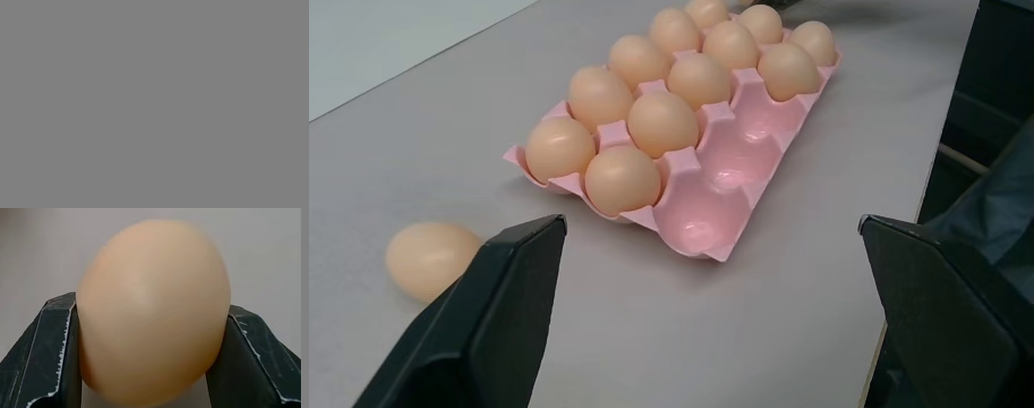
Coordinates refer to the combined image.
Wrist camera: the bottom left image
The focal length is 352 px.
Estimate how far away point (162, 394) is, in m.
0.077
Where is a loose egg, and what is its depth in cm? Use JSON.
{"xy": [153, 301], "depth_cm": 7.3}
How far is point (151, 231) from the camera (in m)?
0.083
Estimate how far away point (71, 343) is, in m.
0.072
